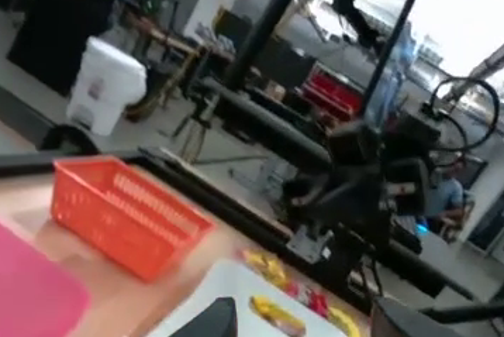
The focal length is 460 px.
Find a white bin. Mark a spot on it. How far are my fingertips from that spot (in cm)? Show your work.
Where the fingertips would meet: at (306, 316), depth ≈ 11.0 cm
White bin: at (109, 89), depth ≈ 353.5 cm
Ahead = object depth − fingertip depth = 353.5 − 11.0 = 342.5 cm
Right of the fingertips ≈ -121.8 cm
Down from the fingertips ≈ -116.4 cm
Distance = √(ahead² + right² + down²) = √(342.5² + (-121.8)² + (-116.4)²) = 381.7 cm
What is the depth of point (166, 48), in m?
4.55
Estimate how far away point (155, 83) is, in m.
4.20
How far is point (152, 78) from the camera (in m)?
4.16
